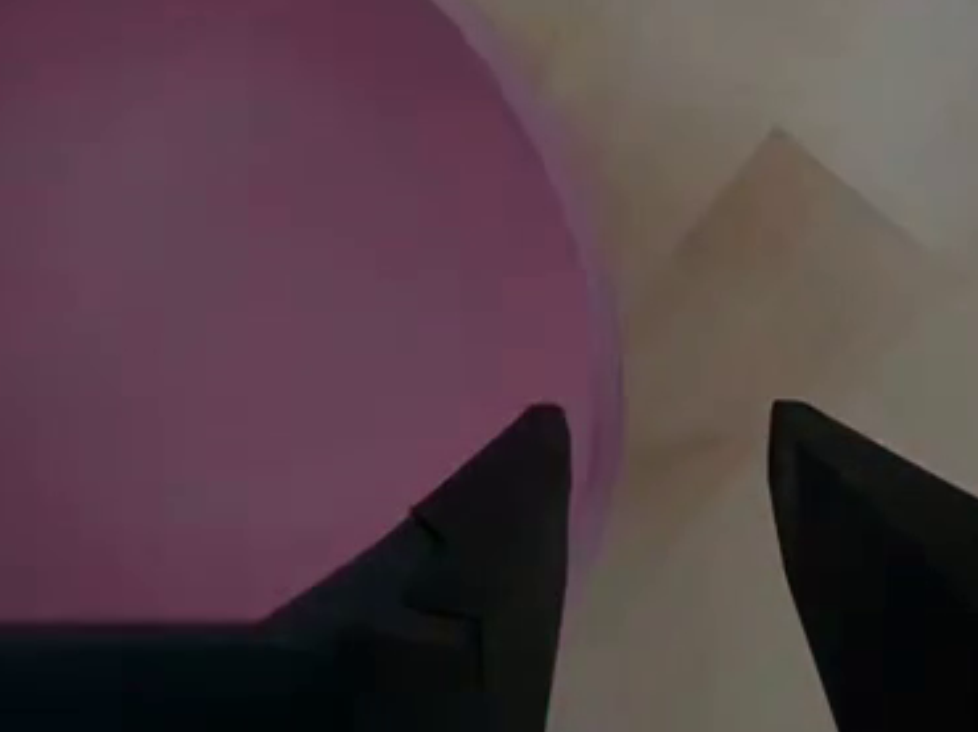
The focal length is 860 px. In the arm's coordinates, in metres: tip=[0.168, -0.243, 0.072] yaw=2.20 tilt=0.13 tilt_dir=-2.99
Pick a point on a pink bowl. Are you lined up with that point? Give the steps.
Pink bowl: at (173, 284)
Going straight down, the gripper lands at: (621, 297)
Error right in the picture: about -0.096 m
Error up in the picture: about 0.003 m
Picture right, in the arm's axes = (cos(yaw), sin(yaw)) = (cos(2.20), sin(2.20)) = (-0.589, 0.808)
Picture up, in the arm's axes = (-sin(yaw), cos(yaw)) = (-0.808, -0.589)
Move = error right * picture right + error up * picture up = -0.096 * (-0.589, 0.808) + 0.003 * (-0.808, -0.589) = (0.054, -0.079) m
Target = tip + move = (0.168, -0.243) + (0.054, -0.079) = (0.222, -0.322) m
Length of the move = sqrt(0.054^2 + (-0.079)^2) = 0.096 m
Lined up (within 0.02 m)? 0.096 >= 0.02, so no
